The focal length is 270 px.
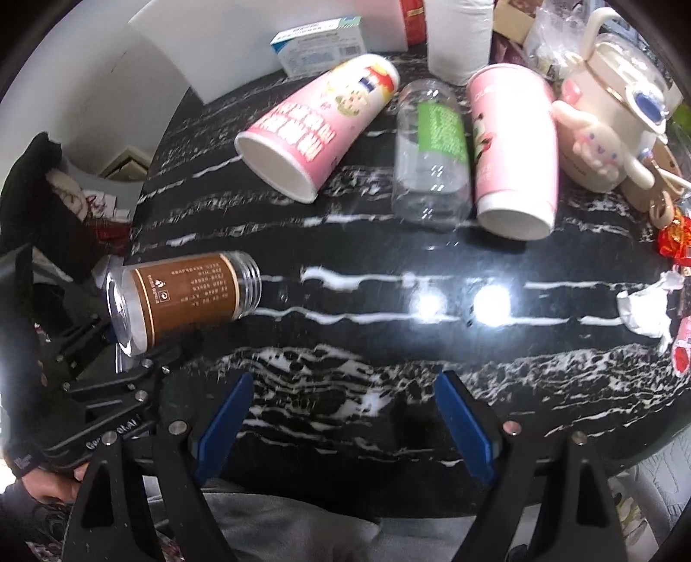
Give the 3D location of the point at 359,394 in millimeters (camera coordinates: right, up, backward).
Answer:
(13, -76, -202)

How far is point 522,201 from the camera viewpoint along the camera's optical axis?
134mm

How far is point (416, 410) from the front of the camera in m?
0.189

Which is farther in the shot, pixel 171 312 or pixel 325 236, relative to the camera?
pixel 325 236

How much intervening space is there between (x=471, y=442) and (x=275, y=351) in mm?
184

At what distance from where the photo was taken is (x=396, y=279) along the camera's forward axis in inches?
8.20

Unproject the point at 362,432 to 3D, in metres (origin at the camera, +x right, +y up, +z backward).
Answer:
(0.016, -0.109, -0.196)

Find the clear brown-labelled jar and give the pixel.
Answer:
(182,298)

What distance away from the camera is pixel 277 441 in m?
0.213

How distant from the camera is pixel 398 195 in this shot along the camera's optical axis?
0.597ft

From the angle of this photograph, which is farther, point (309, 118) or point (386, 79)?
point (386, 79)

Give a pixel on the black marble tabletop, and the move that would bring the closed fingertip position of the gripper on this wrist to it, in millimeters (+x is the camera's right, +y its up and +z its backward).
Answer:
(389,303), offset (35, 33, -78)

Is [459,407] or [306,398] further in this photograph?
[306,398]

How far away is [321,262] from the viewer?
0.744ft

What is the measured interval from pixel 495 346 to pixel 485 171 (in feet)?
0.430

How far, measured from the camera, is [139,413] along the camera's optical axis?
0.295ft

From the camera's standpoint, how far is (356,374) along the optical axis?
0.205 metres

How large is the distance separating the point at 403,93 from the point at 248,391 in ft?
0.845

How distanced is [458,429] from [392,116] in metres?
0.288
